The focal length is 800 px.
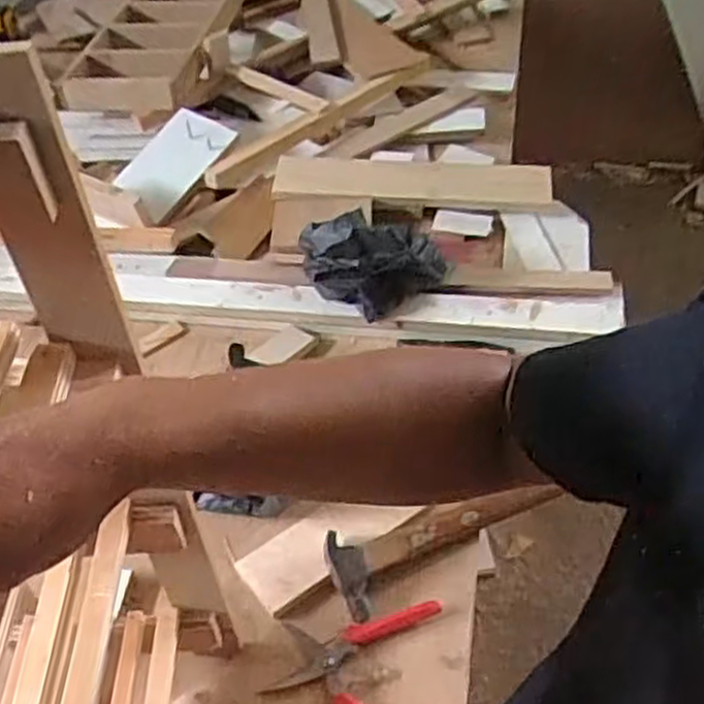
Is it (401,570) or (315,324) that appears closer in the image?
(401,570)

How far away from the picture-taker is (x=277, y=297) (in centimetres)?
108.1

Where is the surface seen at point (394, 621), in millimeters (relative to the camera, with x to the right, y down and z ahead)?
(42, 262, 779)

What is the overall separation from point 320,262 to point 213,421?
672mm

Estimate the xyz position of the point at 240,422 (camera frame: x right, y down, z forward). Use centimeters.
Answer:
(-5.4, 3.4, 38.5)

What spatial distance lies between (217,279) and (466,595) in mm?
562

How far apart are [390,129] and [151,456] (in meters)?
1.163

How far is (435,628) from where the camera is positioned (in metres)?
0.781

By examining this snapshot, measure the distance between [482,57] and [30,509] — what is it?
5.132 feet

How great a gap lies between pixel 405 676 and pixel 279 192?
745 mm

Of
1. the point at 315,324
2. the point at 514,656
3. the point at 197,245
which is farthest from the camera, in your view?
the point at 514,656

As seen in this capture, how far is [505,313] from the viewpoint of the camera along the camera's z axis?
3.441 ft

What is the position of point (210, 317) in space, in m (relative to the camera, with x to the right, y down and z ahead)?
(-0.191, -0.047, 1.083)

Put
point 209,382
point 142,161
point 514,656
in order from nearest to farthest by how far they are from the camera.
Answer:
point 209,382 → point 142,161 → point 514,656

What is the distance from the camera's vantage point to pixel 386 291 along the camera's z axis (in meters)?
1.037

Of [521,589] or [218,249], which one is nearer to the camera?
[218,249]

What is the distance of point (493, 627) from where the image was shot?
5.058 ft

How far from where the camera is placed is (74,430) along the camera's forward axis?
0.355m

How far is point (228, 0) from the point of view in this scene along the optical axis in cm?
174.7

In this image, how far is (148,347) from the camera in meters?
1.097

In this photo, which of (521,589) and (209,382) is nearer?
(209,382)

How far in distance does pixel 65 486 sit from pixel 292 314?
74.3 cm

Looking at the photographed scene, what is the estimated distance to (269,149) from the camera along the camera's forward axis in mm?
1311
